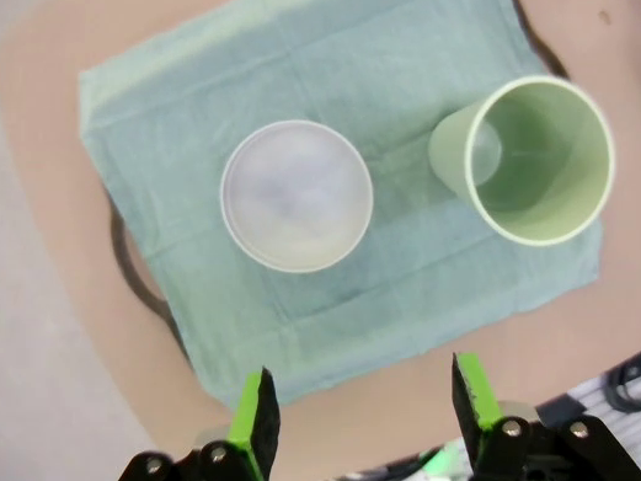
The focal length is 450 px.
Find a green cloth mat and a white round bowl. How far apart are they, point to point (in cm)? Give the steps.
Green cloth mat: pixel (318, 52), depth: about 34.3 cm
White round bowl: pixel (298, 196), depth: about 36.0 cm
Gap in the image plane: about 11.7 cm
Depth gap = 36.0 - 34.3 = 1.7 cm
Distance = sqrt(gap in the image plane^2 + depth gap^2) = sqrt(11.7^2 + 1.7^2) = 11.8 cm
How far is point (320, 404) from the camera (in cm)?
42.6
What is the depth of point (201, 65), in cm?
33.8
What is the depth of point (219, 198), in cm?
36.6
